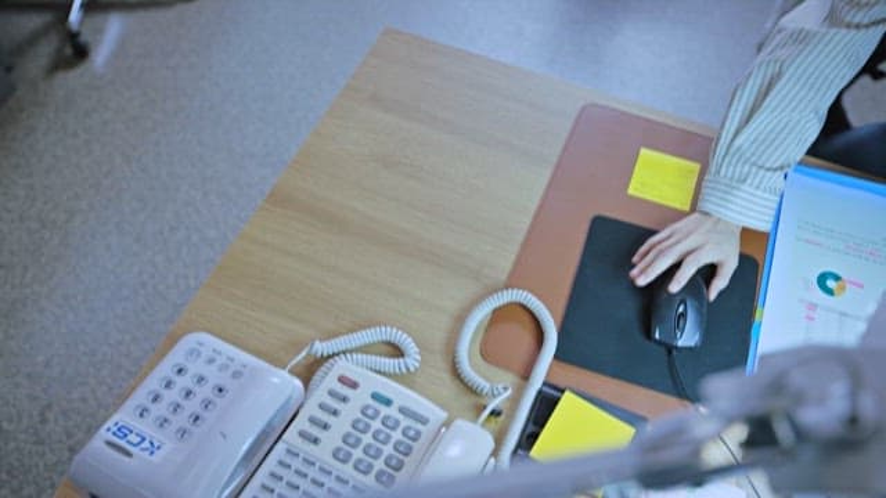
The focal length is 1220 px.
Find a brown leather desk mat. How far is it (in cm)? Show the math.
Pixel: (566, 235)
Endpoints: (547, 379), (633, 116)
Size in pixels = √((633 - 547)² + (379 - 116)²) = 277 px
Actual size ≈ 33.2 cm
Distance = focal length · actual size / size in pixels = 1220 · 33.2 / 277 = 146.2 cm
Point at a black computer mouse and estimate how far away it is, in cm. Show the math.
Pixel: (679, 311)
Endpoints: (676, 267), (677, 346)
Size in pixels = √((677 - 676)² + (346 - 267)²) = 79 px
Actual size ≈ 8.7 cm
Distance = focal length · actual size / size in pixels = 1220 · 8.7 / 79 = 134.4 cm
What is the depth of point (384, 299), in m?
1.37
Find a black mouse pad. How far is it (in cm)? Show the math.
Pixel: (627, 317)
Endpoints: (571, 293), (748, 349)
Size in pixels = √((748 - 571)² + (349 - 293)²) = 186 px
Actual size ≈ 20.6 cm
Distance = focal length · actual size / size in pixels = 1220 · 20.6 / 186 = 135.1 cm
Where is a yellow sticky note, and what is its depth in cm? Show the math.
Pixel: (579, 430)
Endpoints: (539, 436), (629, 423)
Size in pixels = √((629 - 539)² + (436 - 423)²) = 91 px
Actual size ≈ 9.5 cm
Distance = focal length · actual size / size in pixels = 1220 · 9.5 / 91 = 127.4 cm
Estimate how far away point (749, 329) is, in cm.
135.3
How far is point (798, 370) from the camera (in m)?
0.75
